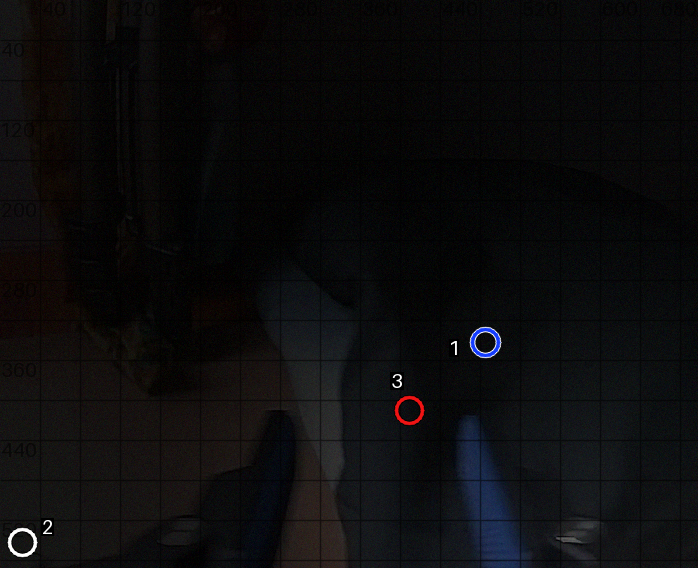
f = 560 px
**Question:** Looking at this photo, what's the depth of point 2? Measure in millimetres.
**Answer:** Approx. 181 mm.

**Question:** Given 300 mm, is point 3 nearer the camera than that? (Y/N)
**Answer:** Y.

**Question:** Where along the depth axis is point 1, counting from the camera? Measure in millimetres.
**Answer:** Approx. 230 mm.

